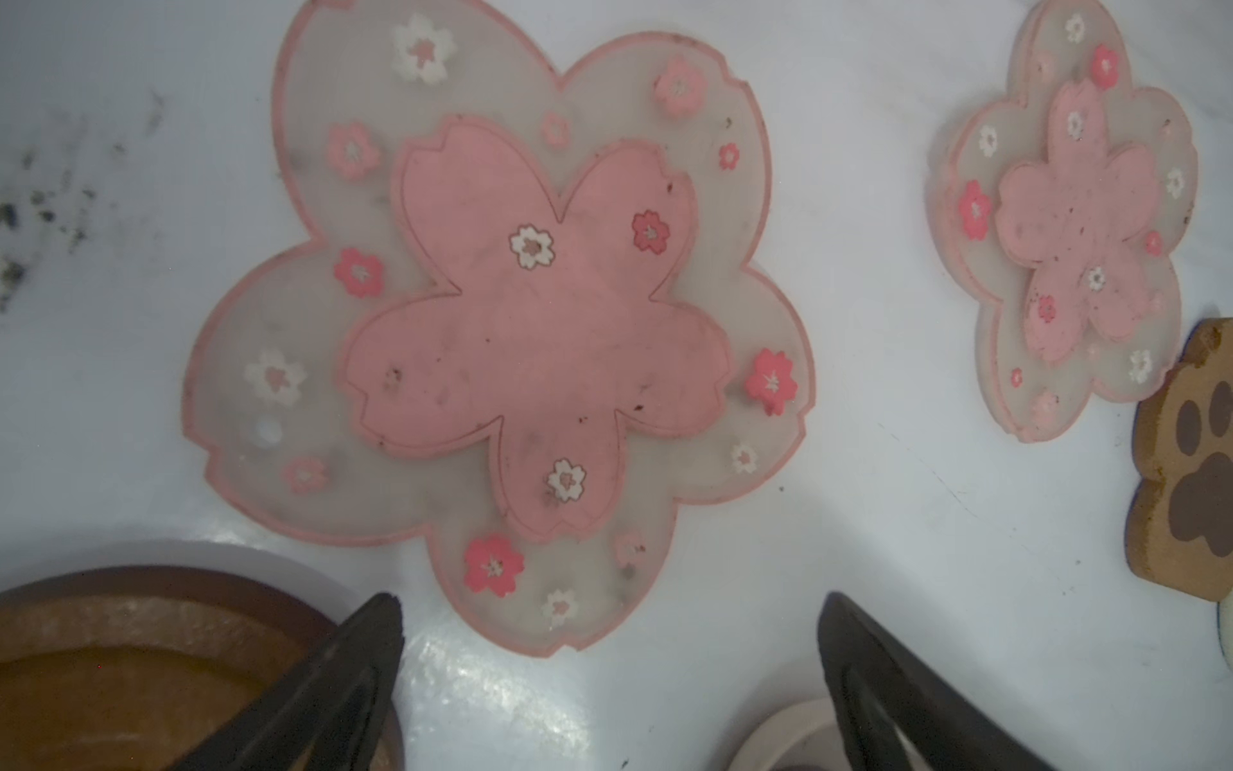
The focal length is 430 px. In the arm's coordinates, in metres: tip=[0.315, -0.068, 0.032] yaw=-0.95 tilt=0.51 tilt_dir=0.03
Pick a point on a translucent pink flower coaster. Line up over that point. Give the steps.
Translucent pink flower coaster: pixel (520, 362)
Going straight down, the gripper lands at: (579, 569)
Offset right in the picture: about -0.015 m
Offset up in the picture: about 0.053 m
Picture right, in the arm's axes = (cos(yaw), sin(yaw)) = (cos(-0.95), sin(-0.95)) = (0.582, -0.813)
Picture up, in the arm's axes = (-sin(yaw), cos(yaw)) = (0.813, 0.582)
Move = offset right * picture right + offset up * picture up = -0.015 * (0.582, -0.813) + 0.053 * (0.813, 0.582) = (0.034, 0.043) m
Goal = tip + move = (0.315, -0.068) + (0.034, 0.043) = (0.349, -0.025) m
Length of the move = sqrt(0.034^2 + 0.043^2) = 0.055 m
Lined up before the move (within 0.02 m)? 0.055 >= 0.02, so no
